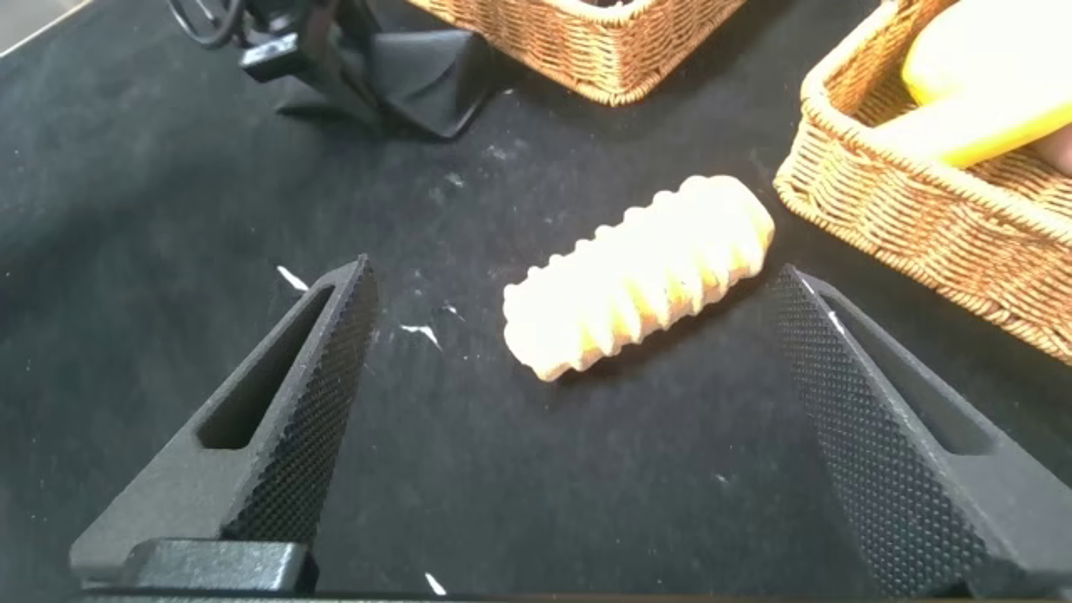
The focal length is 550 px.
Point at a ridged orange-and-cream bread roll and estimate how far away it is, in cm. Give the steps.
Pixel: (660, 265)
Edge pixels: (508, 342), (763, 207)
Size in the image = √((763 - 508)² + (342 - 207)²) = 289 px
Physical size ≈ 14.5 cm
Depth = focal length × physical size / size in the image = 550 × 14.5 / 289 = 27.6 cm
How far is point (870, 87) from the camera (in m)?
0.309
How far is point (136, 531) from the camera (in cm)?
7.0
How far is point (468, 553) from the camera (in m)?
0.249
